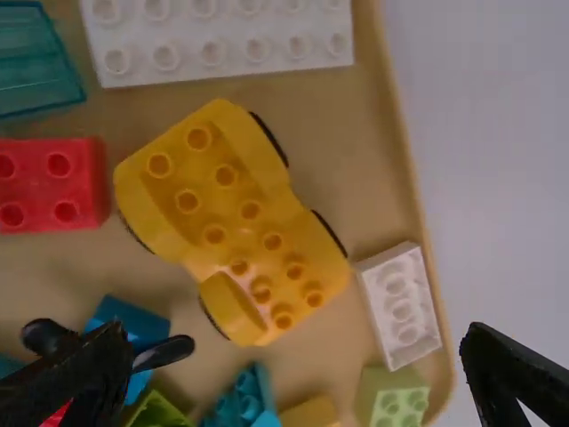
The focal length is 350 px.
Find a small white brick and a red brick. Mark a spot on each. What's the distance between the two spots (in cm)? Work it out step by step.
Small white brick: at (400, 305), depth ≈ 17.8 cm
Red brick: at (53, 186), depth ≈ 11.8 cm
Difference across the image ≈ 14.8 cm
Depth difference = 17.8 - 11.8 = 6.0 cm
Distance = √(difference across the image² + depth difference²) = √(14.8² + 6.0²) = 16.0 cm
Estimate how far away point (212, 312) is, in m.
0.14
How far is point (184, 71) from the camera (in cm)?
12.9
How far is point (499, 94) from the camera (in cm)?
17.6
